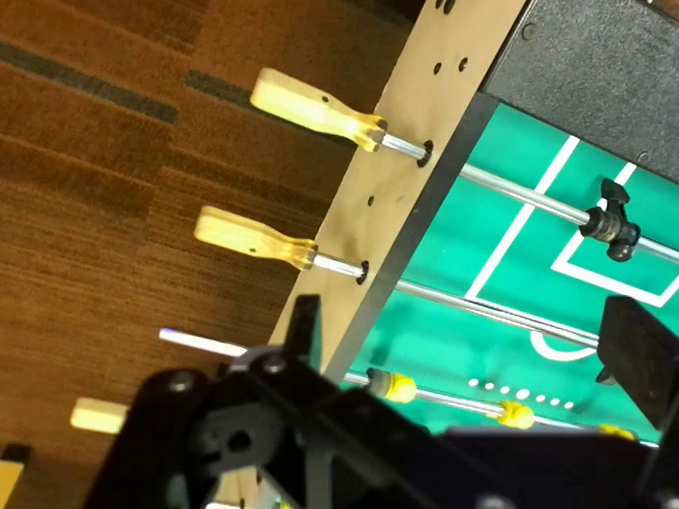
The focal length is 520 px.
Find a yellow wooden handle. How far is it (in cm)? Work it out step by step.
Position in the image: (288, 97)
Edges: (255, 84), (382, 137)
Size in pixels = √((382 - 255)² + (137 - 84)²) = 138 px
True size ≈ 12.2 cm
Depth = focal length · true size / size in pixels = 520 · 12.2 / 138 = 46.0 cm
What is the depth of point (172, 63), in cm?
124.4
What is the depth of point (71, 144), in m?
1.319
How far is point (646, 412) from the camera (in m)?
0.134
